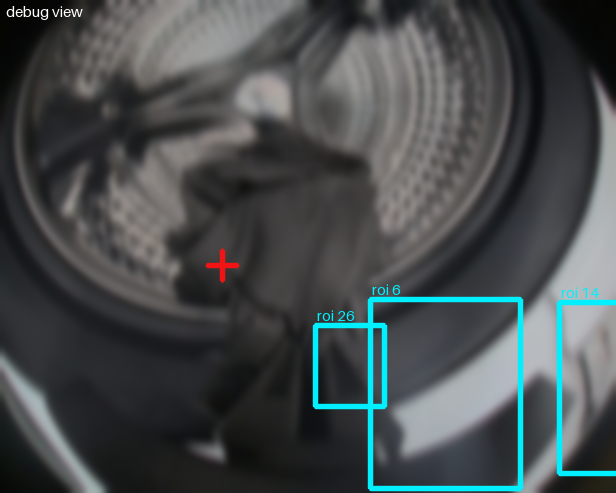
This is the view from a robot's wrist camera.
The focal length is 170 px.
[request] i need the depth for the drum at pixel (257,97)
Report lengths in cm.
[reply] 16.3 centimeters.
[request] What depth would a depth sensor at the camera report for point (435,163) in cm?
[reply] 19.0 centimeters.
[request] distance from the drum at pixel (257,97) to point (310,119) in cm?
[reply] 7.8 centimeters.
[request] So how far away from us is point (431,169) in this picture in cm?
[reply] 19.7 centimeters.
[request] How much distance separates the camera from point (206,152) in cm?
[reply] 19.6 centimeters.
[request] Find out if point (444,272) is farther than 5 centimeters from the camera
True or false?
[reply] True.
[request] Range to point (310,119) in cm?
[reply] 20.2 centimeters.
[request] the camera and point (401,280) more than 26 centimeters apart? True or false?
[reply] False.
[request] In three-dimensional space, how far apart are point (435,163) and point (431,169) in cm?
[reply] 1.0 centimeters.
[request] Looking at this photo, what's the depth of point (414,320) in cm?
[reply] 8.5 centimeters.
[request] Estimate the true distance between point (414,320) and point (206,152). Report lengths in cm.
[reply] 29.6 centimeters.
